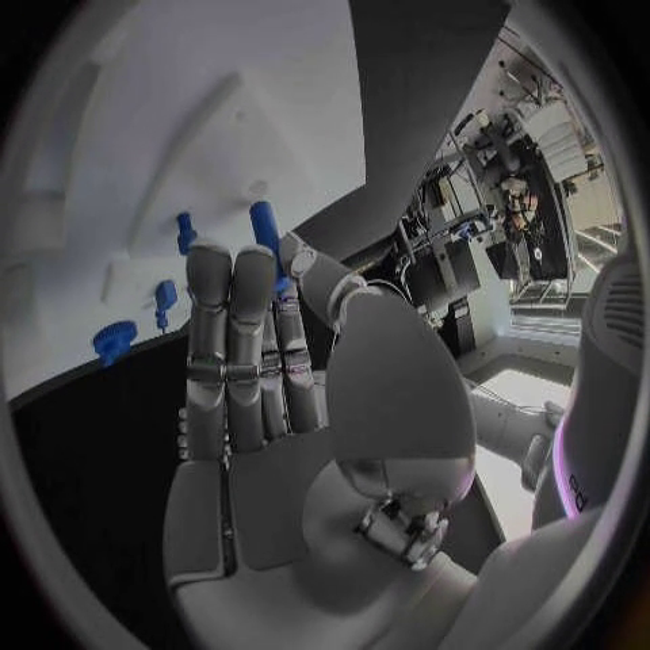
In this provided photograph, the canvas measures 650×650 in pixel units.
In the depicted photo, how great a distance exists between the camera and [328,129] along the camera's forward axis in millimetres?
90

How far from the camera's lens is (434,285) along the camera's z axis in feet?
3.459

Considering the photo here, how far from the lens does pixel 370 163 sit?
0.492 feet

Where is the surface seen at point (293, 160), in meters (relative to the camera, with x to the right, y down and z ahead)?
(-0.018, -0.088, 0.103)

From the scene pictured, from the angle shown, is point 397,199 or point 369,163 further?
point 397,199

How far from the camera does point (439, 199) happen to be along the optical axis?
3.249ft

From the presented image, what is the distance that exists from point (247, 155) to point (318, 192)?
92 mm

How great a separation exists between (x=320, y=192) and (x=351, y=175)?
0.034 metres

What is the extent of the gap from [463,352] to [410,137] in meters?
3.432

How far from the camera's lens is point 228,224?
12.7 centimetres

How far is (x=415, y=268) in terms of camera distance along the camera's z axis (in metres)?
1.116

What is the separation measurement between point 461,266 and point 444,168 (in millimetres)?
529

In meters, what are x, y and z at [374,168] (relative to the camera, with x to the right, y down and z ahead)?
(0.058, -0.132, 0.161)

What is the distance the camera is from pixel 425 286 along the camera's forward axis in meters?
1.082

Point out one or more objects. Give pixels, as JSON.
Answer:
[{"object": "blue peg", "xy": [264, 224]}]

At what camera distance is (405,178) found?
204 mm

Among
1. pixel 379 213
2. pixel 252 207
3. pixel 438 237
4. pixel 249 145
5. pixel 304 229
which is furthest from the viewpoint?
pixel 438 237

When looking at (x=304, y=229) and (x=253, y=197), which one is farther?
(x=304, y=229)
